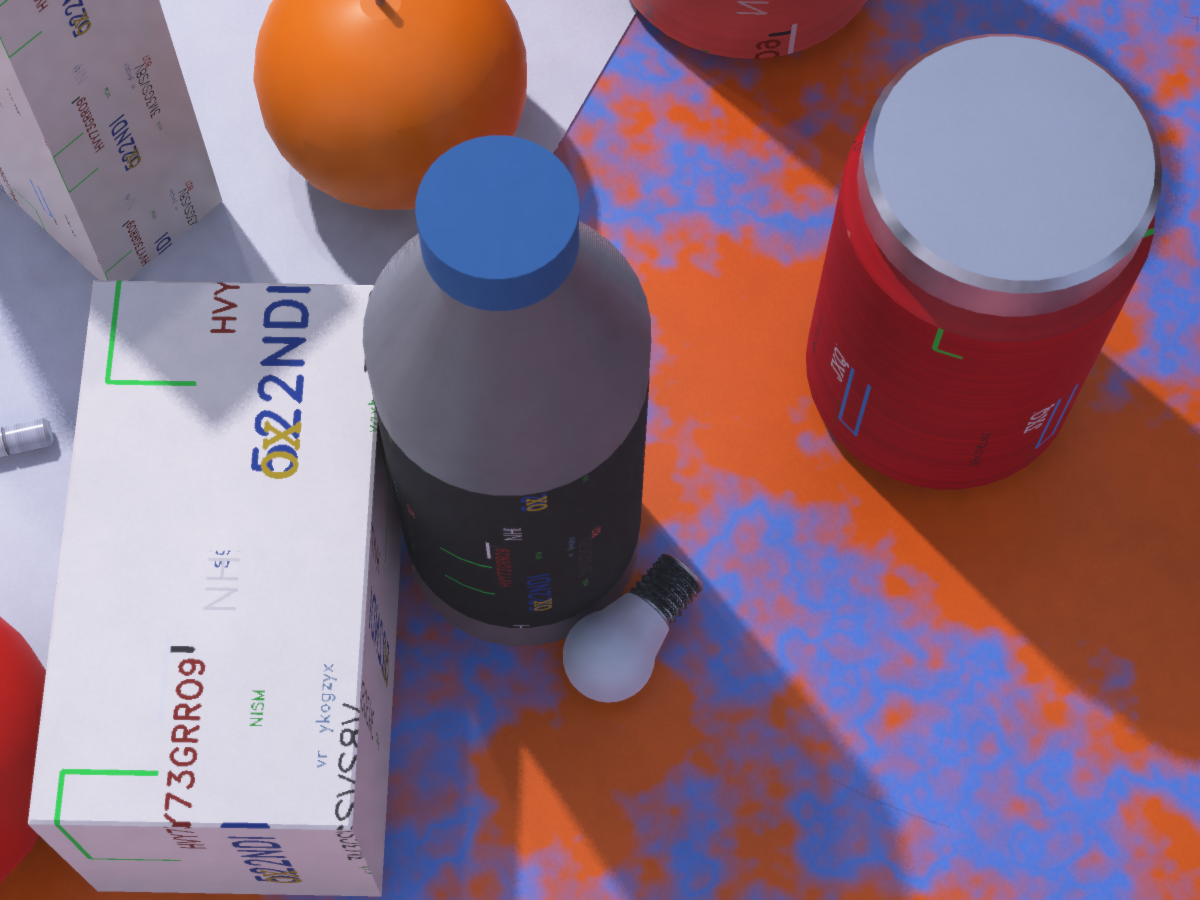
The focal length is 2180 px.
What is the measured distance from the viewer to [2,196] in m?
0.59

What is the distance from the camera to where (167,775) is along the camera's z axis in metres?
0.46

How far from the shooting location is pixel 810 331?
561 mm

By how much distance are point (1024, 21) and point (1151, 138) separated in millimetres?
155

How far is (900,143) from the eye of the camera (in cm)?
47.2

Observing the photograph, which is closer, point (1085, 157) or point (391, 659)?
point (1085, 157)

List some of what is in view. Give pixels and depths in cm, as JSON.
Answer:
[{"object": "jar", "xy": [979, 257], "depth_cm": 46.2}, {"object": "box", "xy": [223, 598], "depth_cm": 47.4}]

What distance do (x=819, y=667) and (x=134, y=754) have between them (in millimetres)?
175

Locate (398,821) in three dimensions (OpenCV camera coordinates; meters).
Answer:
(-0.049, 0.090, 0.529)

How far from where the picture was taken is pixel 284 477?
48.5 cm

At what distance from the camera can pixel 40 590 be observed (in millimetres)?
550

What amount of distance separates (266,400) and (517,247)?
117 mm

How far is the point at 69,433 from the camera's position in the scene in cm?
56.7

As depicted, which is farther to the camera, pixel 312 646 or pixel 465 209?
pixel 312 646

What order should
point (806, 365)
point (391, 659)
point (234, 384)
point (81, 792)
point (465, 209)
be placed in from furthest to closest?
point (806, 365), point (391, 659), point (234, 384), point (81, 792), point (465, 209)

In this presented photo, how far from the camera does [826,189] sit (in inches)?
23.50

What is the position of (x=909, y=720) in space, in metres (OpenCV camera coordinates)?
(0.077, 0.067, 0.539)
